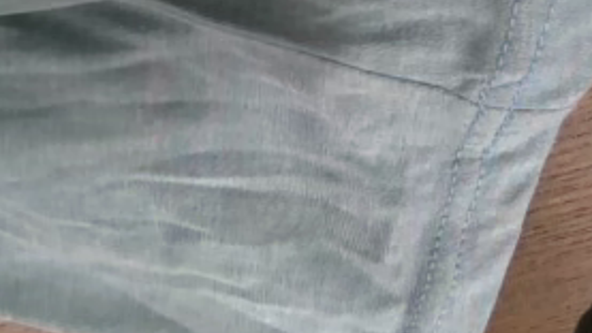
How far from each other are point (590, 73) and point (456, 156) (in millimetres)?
34

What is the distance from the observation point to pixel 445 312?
0.189 meters

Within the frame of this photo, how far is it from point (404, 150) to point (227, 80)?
1.74 inches

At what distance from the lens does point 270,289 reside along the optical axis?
190 mm

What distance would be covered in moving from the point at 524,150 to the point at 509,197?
0.013 meters

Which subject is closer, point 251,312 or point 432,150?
point 432,150

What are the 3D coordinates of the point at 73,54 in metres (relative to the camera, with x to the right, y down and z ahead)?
(-0.053, -0.027, 0.160)

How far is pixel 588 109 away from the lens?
0.162 meters

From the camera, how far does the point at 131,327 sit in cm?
20.2

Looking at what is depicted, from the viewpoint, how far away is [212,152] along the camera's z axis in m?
0.169

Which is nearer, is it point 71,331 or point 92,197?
point 92,197

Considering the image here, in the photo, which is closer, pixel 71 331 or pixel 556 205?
pixel 556 205

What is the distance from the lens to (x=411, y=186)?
16.9 cm

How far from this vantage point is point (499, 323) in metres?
0.195

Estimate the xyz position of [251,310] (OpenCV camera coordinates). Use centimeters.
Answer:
(-1.3, 3.9, 19.4)

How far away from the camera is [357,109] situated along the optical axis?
0.160m

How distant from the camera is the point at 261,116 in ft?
0.537

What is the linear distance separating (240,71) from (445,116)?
4.7 cm

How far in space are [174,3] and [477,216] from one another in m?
0.088

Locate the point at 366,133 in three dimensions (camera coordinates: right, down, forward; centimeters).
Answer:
(1.6, -0.8, 16.2)

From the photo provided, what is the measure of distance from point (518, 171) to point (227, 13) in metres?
0.076
